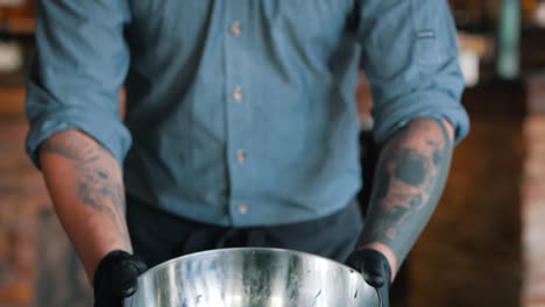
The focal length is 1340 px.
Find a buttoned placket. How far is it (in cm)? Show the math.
Position in the image: (236, 118)
Edge pixels: (227, 6), (239, 220)
Apparent span = sqrt((239 - 227)**2 + (220 - 6)**2) = 214 px
Physical span ~ 34.9 cm
Depth = focal length * physical span / apparent span = 1340 * 34.9 / 214 = 218.5 cm
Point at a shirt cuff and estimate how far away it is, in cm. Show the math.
Position in the image: (420, 111)
Edge pixels: (374, 118), (466, 112)
Apparent span = sqrt((466 - 374)**2 + (118 - 112)**2) = 92 px
Physical span ~ 14.2 cm
Depth = focal length * physical span / apparent span = 1340 * 14.2 / 92 = 206.8 cm
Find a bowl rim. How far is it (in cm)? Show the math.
Position in the image: (250, 249)
Edge pixels: (141, 275), (372, 286)
Apparent span = sqrt((372 - 141)**2 + (286 - 275)**2) = 231 px
Physical span ~ 28.7 cm
Depth = focal length * physical span / apparent span = 1340 * 28.7 / 231 = 166.5 cm
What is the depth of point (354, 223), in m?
2.341
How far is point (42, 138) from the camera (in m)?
2.026
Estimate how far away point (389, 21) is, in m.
2.097
